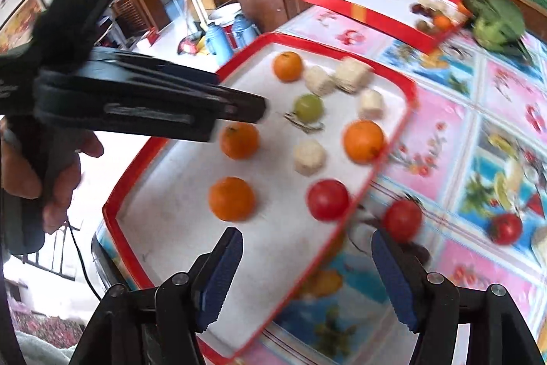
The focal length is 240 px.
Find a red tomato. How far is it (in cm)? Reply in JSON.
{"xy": [327, 199], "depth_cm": 16.5}
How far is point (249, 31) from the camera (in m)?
1.37
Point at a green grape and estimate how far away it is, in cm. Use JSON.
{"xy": [308, 107], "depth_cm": 21.2}
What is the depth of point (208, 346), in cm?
12.9
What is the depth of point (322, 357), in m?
0.13
